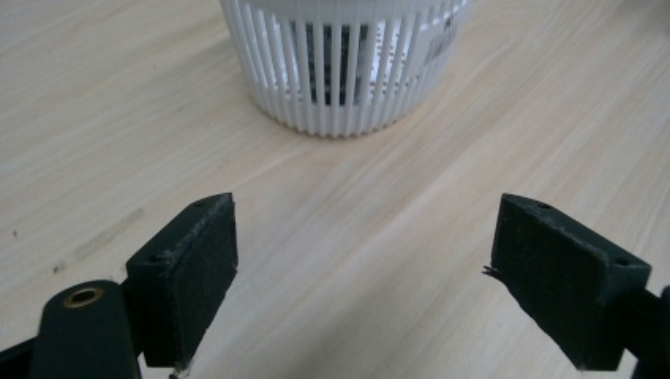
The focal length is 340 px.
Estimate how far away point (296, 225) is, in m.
0.19
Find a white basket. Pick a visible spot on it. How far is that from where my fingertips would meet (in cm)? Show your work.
Where the fingertips would meet: pixel (364, 212), depth ≈ 11.4 cm
White basket: pixel (343, 59), depth ≈ 16.9 cm
Forward = object depth − fingertip depth = 16.9 − 11.4 = 5.5 cm
Right of the fingertips ≈ -0.5 cm
Down from the fingertips ≈ -7.2 cm
Total distance = √(forward² + right² + down²) = √(5.5² + (-0.5)² + (-7.2)²) = 9.1 cm
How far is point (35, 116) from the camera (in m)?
0.23
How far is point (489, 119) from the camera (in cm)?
23.5
